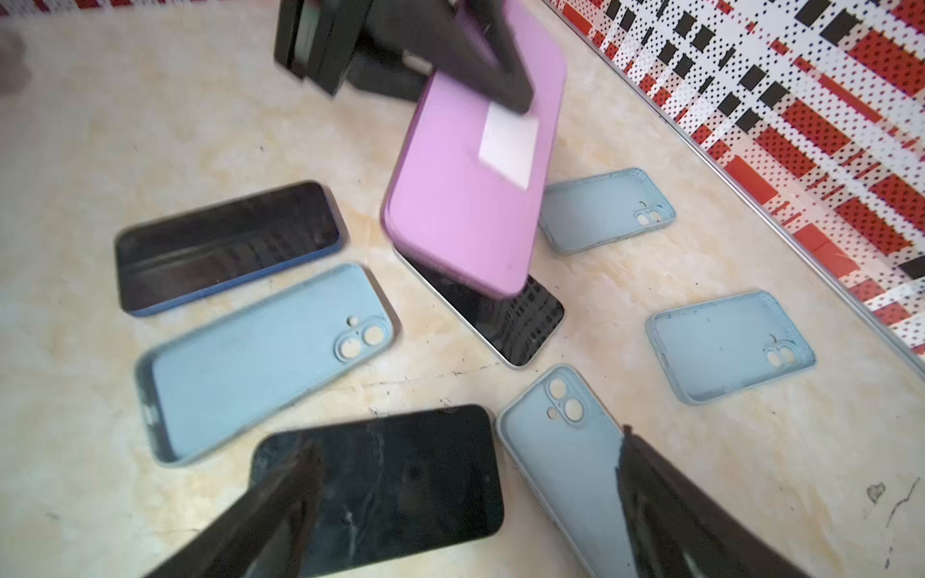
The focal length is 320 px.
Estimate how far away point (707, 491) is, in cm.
23.3
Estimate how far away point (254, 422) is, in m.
0.204
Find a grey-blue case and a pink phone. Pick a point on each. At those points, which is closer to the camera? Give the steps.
Grey-blue case: at (217, 380), depth ≈ 21.1 cm
Pink phone: at (464, 197), depth ≈ 13.3 cm
Depths: 13.3 < 21.1
Closer to the camera: pink phone
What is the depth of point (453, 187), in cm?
13.0
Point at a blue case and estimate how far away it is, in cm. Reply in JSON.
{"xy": [730, 344], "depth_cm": 29.1}
